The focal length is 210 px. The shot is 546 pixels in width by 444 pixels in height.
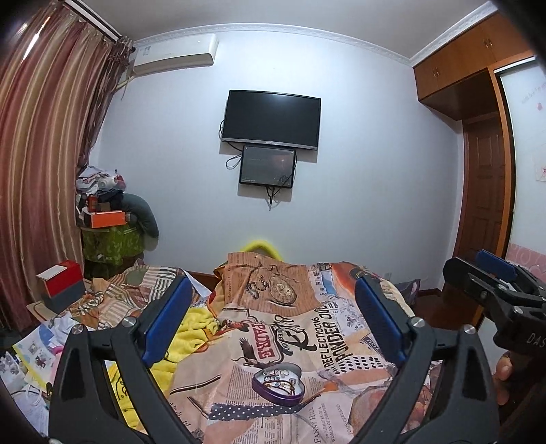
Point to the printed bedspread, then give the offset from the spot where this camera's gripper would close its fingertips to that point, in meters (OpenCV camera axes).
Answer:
(328, 338), offset (0.144, 0.277, 0.348)

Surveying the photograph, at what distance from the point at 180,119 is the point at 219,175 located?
620mm

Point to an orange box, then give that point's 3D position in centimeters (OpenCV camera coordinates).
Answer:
[107,219], at (-115.9, -0.9, 112.7)

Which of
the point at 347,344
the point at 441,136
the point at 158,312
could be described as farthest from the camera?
the point at 441,136

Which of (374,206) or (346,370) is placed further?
(374,206)

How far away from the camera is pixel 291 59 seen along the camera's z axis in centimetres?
143.1

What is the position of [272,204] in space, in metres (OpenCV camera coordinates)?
(-0.007, -0.124, 1.626)

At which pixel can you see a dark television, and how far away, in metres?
[271,120], 1.454 metres

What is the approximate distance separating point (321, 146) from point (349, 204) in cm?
51.9

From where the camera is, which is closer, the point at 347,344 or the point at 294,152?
the point at 347,344

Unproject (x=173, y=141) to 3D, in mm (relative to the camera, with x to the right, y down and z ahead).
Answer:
(-838, -660, 1519)

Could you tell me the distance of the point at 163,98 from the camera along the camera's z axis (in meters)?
1.45

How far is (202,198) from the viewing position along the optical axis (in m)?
1.60

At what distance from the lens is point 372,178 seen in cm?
161.0

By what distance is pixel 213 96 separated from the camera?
1473mm

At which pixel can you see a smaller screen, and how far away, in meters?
(267, 167), 1.506 meters

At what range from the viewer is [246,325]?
0.50 m

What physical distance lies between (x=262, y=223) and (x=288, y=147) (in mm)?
621

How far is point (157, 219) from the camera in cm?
160.9

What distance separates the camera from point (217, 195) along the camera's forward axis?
1603mm

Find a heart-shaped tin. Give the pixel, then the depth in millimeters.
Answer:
[277, 383], 312 millimeters

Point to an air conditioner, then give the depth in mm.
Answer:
(174,55), 1252 mm

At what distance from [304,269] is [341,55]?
6.169 feet
